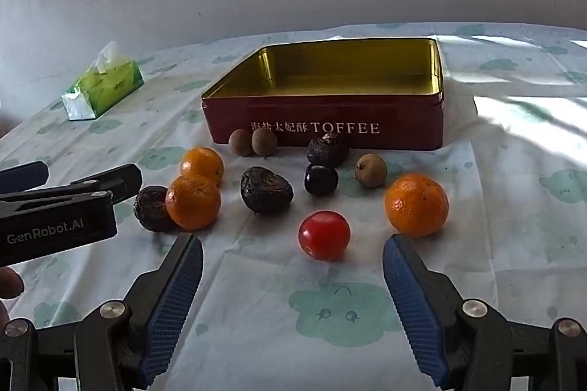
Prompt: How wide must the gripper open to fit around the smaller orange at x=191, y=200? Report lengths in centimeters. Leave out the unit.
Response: 4.1

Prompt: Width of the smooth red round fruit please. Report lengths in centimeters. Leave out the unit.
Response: 3.1

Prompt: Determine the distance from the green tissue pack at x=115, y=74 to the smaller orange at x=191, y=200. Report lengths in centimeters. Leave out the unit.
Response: 43.2

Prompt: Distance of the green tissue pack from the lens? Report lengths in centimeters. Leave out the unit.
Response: 55.5

